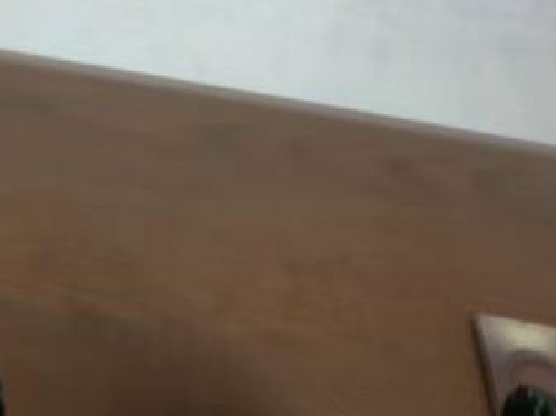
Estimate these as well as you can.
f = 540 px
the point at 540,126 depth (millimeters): 650
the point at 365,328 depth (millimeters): 402
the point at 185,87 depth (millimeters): 620
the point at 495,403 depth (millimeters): 371
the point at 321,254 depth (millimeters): 454
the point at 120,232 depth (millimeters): 429
